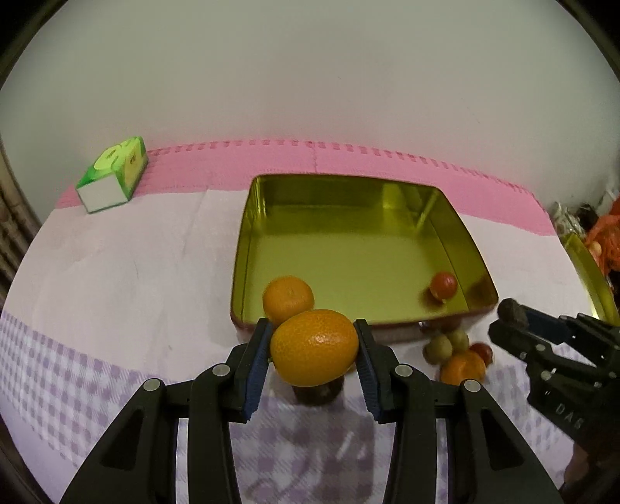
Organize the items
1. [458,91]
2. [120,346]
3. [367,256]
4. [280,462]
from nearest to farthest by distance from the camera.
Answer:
1. [280,462]
2. [120,346]
3. [367,256]
4. [458,91]

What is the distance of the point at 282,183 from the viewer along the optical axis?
261 millimetres

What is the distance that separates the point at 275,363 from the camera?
98mm

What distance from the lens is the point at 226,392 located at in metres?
0.070

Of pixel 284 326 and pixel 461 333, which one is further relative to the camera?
pixel 461 333

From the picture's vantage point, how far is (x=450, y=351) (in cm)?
17.2

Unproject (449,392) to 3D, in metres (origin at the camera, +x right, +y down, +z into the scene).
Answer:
(0.050, 0.046, 0.065)

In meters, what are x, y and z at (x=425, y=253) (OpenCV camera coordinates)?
(0.139, -0.011, 0.263)

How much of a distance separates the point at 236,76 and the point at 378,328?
42.3 cm

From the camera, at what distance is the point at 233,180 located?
1.053 ft

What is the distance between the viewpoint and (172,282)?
213 mm

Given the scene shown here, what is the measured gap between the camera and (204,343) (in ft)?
0.596

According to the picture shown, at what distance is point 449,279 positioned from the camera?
20.6 cm

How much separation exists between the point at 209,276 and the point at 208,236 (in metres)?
0.056

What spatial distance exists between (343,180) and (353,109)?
19.7 cm

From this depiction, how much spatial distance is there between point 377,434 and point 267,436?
0.085 meters

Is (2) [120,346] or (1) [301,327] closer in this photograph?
(1) [301,327]

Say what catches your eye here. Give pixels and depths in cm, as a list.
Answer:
- gold-lined red tin (349,194): 28.1 cm
- red tomato (444,285): 20.6 cm
- oval orange fruit (314,353): 9.3 cm
